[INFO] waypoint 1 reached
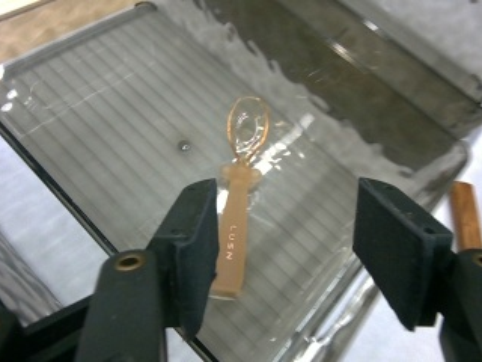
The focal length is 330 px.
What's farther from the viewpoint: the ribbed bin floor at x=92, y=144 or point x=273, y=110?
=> point x=273, y=110
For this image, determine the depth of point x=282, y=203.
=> 214 mm
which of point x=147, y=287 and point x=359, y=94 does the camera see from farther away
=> point x=359, y=94
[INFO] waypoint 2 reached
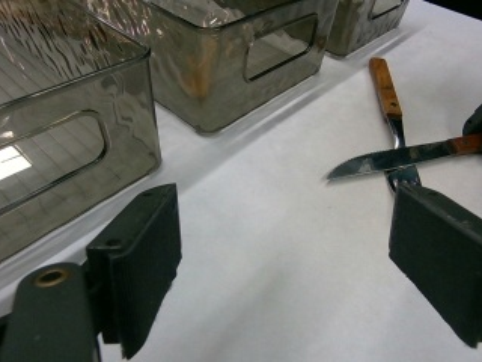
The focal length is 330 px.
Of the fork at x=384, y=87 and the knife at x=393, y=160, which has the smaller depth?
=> the knife
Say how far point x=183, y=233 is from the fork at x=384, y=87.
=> 216 mm
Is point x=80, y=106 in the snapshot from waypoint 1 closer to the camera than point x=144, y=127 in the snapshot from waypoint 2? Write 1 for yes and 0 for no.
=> 0
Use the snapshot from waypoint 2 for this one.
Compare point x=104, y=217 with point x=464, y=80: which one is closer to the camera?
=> point x=104, y=217
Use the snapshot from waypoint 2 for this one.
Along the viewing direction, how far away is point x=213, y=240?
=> 179 mm
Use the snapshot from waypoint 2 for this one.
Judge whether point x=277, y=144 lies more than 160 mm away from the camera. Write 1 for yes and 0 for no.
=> 1
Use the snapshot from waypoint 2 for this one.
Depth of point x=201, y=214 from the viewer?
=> 190 mm
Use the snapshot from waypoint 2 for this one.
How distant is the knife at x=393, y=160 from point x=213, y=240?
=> 141 mm
